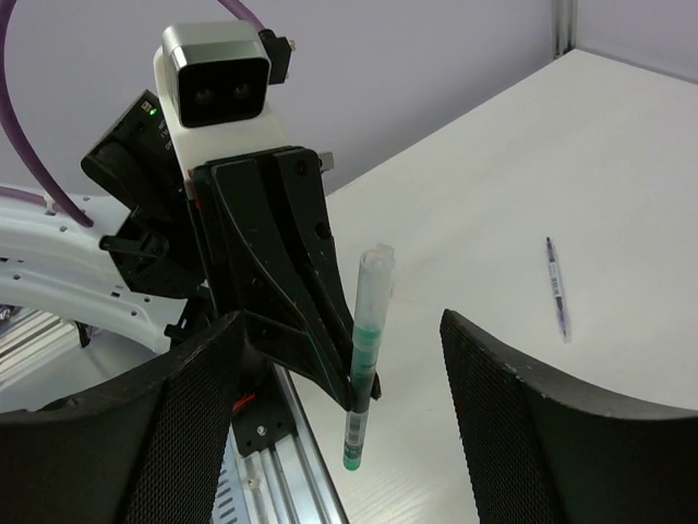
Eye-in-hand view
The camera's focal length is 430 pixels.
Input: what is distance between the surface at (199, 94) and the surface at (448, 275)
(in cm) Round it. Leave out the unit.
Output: 42
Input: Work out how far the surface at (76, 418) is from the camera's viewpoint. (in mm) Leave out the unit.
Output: 62
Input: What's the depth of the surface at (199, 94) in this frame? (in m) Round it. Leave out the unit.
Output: 0.19
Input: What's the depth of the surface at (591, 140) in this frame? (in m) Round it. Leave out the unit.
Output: 0.61
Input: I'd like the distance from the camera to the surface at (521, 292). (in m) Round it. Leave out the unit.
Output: 0.49
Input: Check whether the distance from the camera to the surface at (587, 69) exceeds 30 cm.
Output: Yes
